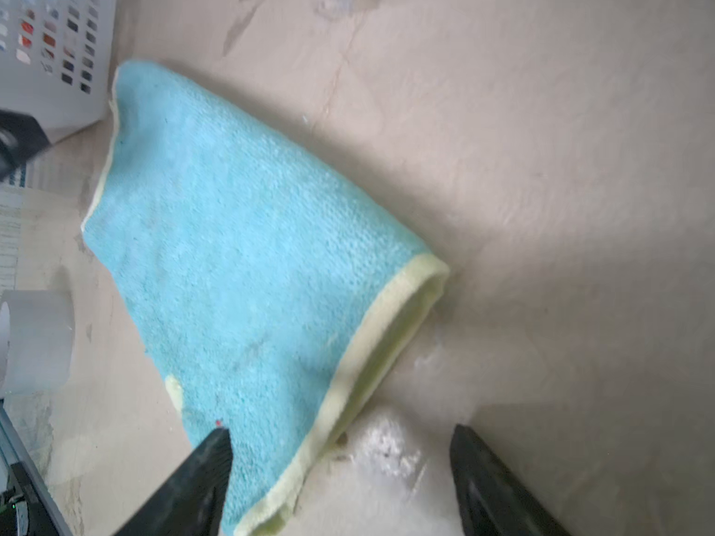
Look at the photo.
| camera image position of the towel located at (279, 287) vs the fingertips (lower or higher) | higher |
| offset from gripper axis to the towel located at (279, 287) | left 0.022 meters, up 0.027 meters |
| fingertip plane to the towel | 0.044 meters |
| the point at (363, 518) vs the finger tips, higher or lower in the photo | lower |
